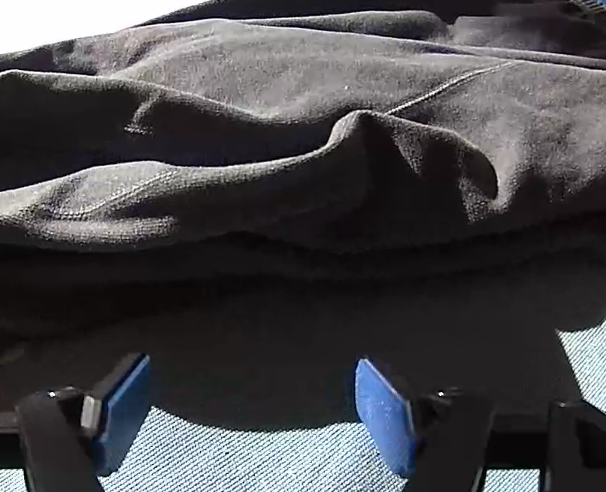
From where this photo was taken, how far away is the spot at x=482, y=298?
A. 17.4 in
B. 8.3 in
B
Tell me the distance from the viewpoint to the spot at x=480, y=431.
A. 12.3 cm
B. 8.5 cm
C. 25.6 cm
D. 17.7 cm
B
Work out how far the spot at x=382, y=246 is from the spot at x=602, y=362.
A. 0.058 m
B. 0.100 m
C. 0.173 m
B
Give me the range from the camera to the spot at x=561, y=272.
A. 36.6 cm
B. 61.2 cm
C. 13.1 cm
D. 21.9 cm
D
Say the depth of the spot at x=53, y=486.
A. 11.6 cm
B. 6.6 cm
B
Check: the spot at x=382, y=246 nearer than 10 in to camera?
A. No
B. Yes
B
